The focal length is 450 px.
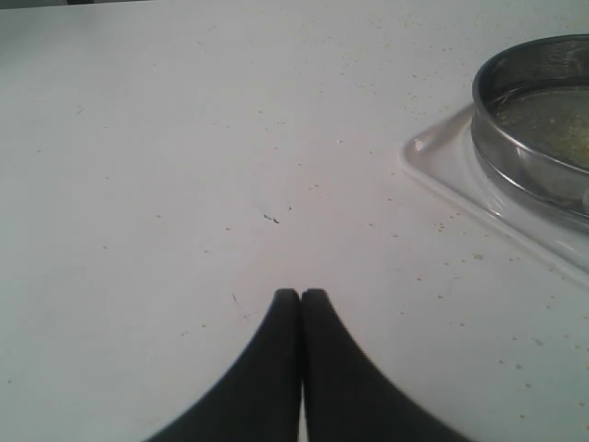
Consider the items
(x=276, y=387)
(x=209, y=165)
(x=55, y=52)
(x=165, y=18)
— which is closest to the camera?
(x=276, y=387)

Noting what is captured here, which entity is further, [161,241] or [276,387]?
[161,241]

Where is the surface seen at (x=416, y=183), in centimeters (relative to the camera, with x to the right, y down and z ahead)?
(9.2, -2.8, 34.5)

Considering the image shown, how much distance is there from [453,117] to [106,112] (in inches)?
12.91

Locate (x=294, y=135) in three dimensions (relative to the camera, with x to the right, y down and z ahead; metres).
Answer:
(0.000, -0.075, 0.400)

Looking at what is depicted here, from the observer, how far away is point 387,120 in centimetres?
40.5

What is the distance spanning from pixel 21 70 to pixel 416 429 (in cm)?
60.3

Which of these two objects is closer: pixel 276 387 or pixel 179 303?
pixel 276 387

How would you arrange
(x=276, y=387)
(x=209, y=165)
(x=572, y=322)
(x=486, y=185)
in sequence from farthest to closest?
(x=209, y=165)
(x=486, y=185)
(x=572, y=322)
(x=276, y=387)

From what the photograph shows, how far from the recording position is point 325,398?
7.2 centimetres

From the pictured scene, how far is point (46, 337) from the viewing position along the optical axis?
27.3 centimetres

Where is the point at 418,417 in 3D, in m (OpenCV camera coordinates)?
(0.018, 0.028, 0.067)

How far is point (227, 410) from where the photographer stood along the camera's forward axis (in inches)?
2.67

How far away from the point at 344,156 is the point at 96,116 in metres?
0.25

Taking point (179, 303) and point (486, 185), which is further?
point (486, 185)

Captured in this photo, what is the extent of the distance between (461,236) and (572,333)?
83 mm

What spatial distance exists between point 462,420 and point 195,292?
0.16 metres

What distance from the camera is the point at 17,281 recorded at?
0.30 meters

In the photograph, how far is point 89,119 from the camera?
44.1 cm

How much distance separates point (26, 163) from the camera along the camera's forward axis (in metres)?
0.40

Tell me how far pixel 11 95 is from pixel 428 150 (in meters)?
0.43

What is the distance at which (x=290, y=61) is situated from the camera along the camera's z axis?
49.8 centimetres

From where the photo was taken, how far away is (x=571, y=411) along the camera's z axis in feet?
0.74
